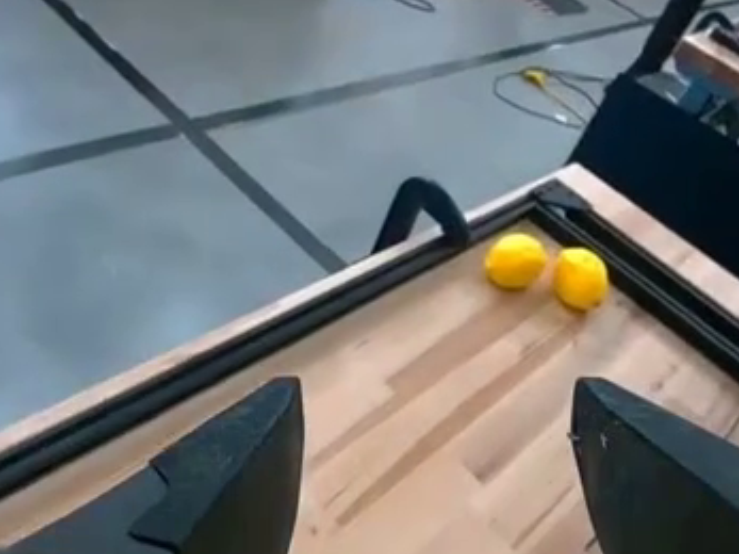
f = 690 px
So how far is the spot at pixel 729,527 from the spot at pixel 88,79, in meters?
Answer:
2.516 m
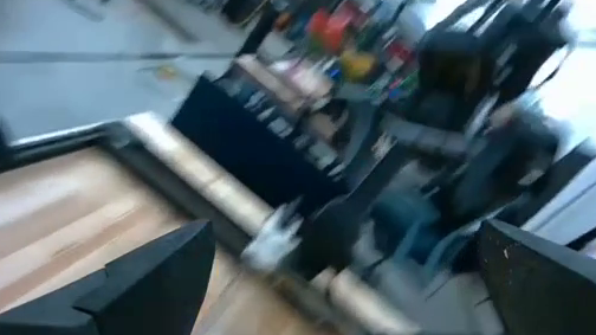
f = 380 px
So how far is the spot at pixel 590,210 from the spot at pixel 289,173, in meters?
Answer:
2.734 m
